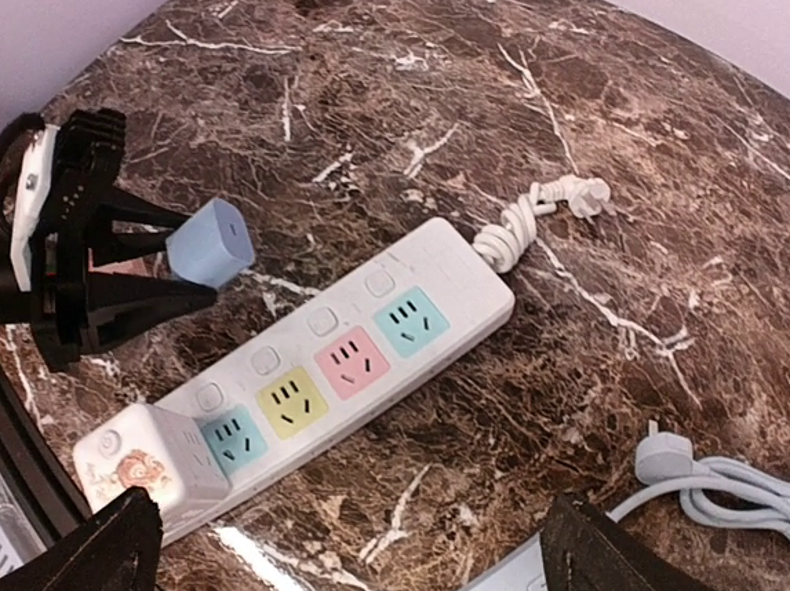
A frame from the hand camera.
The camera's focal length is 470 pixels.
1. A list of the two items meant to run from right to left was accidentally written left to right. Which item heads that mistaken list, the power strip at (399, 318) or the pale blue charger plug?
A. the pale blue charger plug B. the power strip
A. the pale blue charger plug
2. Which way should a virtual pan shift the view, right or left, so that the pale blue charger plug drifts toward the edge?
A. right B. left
A. right
